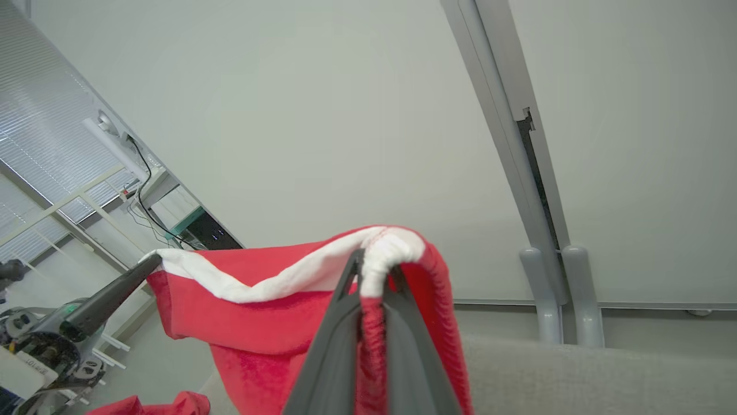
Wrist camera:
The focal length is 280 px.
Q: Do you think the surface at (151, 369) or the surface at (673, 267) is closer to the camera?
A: The surface at (673, 267) is closer.
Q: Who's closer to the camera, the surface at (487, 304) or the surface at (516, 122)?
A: The surface at (516, 122) is closest.
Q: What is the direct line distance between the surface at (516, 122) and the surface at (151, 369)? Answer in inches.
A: They're about 84.1 in apart.
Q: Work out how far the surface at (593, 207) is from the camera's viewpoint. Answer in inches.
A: The depth is 16.3 in.
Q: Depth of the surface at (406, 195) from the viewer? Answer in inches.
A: 22.3 in.
